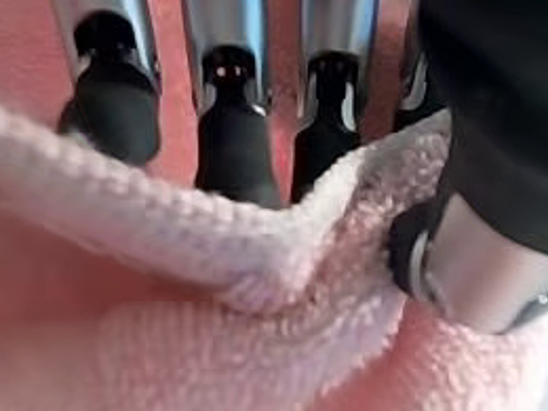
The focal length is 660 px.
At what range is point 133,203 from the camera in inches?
5.15

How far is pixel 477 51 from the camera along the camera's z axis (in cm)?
6.9

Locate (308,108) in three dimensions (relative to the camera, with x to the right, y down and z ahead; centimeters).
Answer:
(0.9, -2.5, 16.8)

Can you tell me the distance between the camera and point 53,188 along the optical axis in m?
0.131

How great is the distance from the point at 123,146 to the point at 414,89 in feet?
0.242

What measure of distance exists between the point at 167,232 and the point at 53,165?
0.084ft

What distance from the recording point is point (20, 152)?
0.424 feet

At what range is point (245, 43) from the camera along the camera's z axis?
0.164m

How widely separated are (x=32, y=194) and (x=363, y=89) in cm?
8.3

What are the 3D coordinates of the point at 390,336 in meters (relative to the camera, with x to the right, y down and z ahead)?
(0.025, 0.028, 0.143)

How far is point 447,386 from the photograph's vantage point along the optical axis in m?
0.139

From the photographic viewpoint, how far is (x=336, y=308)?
14.1 cm

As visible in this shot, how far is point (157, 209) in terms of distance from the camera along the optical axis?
0.435ft

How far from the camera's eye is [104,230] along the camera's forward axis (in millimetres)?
138

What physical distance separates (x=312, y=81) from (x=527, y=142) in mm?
99

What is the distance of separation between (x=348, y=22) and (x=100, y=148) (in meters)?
0.064

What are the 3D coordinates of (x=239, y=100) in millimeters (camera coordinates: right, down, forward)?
(-9, -28, 170)
